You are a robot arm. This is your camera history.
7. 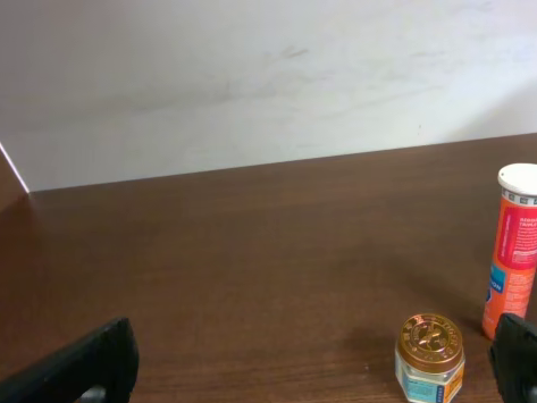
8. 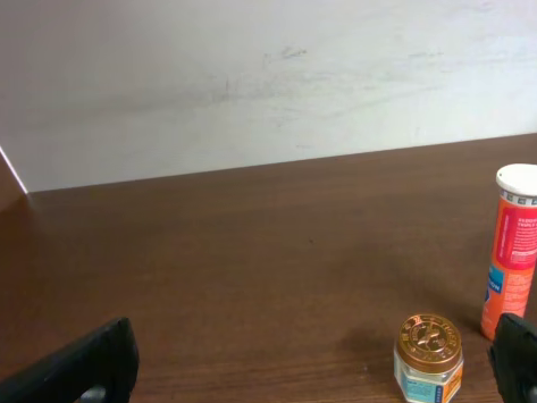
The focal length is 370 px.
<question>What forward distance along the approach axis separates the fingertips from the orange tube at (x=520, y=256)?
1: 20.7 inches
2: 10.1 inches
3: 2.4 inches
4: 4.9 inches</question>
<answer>4</answer>
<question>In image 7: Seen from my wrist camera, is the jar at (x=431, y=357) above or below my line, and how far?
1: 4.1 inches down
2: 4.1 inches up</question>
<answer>1</answer>
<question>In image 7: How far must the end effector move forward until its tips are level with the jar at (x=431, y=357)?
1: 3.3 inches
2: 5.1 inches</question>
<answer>1</answer>
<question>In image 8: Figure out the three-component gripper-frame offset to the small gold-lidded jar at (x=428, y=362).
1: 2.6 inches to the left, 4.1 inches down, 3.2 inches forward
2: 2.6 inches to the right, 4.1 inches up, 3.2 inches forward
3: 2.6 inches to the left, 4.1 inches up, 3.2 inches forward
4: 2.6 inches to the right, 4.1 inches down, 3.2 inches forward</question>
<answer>4</answer>
